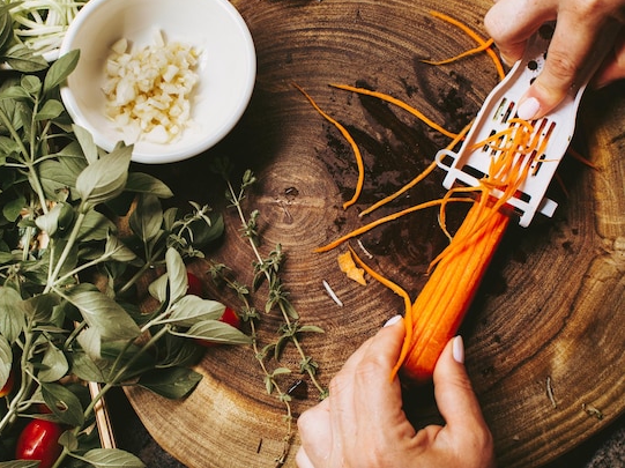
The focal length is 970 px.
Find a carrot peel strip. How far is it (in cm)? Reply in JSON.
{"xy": [407, 310], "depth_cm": 59.3}
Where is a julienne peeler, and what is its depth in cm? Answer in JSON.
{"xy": [542, 127], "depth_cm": 59.2}
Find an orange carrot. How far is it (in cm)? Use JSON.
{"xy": [451, 292], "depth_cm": 58.8}
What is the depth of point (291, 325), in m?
0.618
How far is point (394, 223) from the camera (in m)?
0.626
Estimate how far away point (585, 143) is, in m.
0.616
